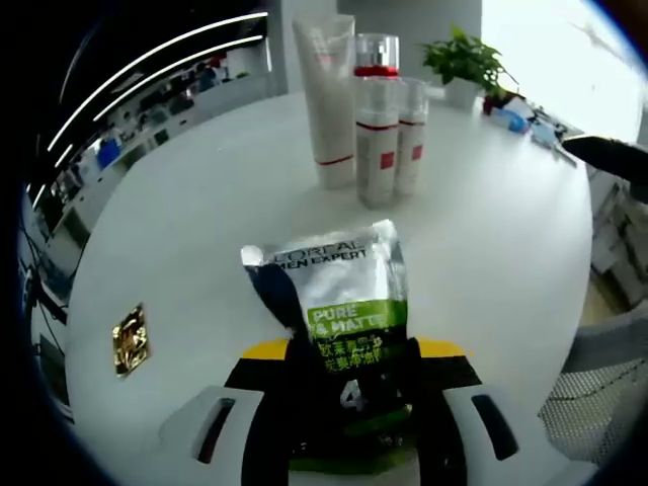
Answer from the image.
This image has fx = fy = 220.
Input: Let me know the depth of the spot at pixel x=368, y=346.
Output: 0.103 meters
Input: Looking at this photo, what's the depth of the spot at pixel x=397, y=277?
Output: 0.133 meters
Input: Please report the distance between the lens and the spot at pixel x=358, y=351.
Output: 0.101 meters
Input: Let me know the depth of the spot at pixel x=444, y=206.
Output: 0.207 meters
Input: Find the depth of the spot at pixel x=268, y=172.
Output: 0.265 meters
Input: Let me know whether the spot at pixel x=221, y=213 is farther from the camera than 0.15 meters. Write 1 for yes and 0 for no.
Output: 1
